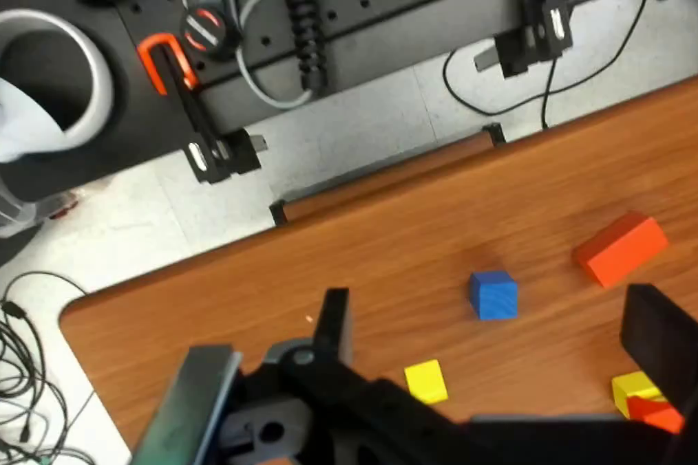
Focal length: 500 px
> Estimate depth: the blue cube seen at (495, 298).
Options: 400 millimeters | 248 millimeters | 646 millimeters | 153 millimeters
400 millimeters
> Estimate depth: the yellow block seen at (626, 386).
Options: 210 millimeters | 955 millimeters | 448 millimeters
448 millimeters
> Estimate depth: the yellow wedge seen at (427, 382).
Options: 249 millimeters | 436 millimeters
436 millimeters
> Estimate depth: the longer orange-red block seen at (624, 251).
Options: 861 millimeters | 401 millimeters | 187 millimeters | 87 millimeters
401 millimeters
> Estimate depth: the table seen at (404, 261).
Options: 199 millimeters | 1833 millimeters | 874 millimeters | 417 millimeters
417 millimeters
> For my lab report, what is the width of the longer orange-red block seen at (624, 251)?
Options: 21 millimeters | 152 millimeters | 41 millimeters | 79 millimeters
41 millimeters
